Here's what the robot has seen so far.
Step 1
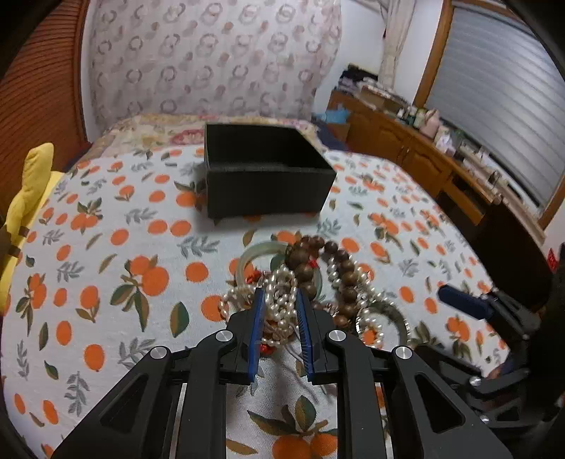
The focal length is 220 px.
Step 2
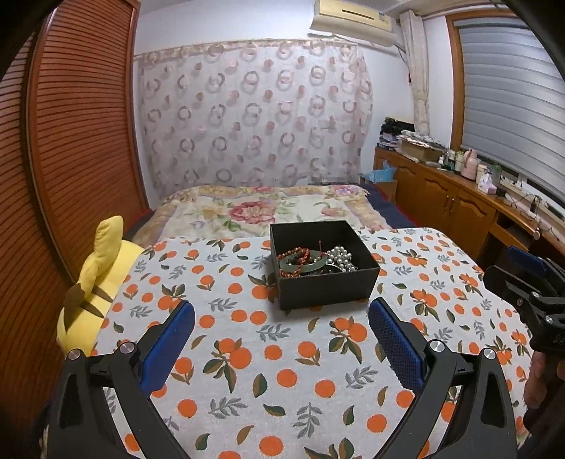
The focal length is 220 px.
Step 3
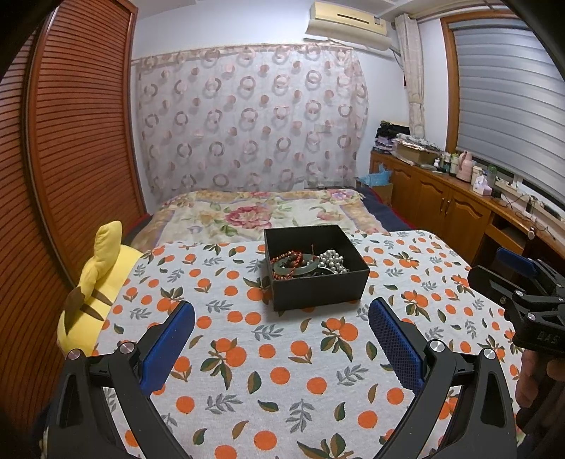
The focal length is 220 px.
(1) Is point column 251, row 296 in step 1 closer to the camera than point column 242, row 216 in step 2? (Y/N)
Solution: Y
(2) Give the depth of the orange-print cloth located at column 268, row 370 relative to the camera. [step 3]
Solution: around 20 cm
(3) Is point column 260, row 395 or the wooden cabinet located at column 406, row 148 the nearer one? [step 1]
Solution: point column 260, row 395
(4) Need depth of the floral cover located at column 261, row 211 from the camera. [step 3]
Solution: around 123 cm
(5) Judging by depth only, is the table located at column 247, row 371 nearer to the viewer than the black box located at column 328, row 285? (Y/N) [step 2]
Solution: Y
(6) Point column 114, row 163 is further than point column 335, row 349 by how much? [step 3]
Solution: around 56 cm
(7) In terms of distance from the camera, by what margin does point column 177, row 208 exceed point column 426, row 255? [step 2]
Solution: around 74 cm
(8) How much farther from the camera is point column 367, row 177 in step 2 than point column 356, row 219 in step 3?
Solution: 77 cm
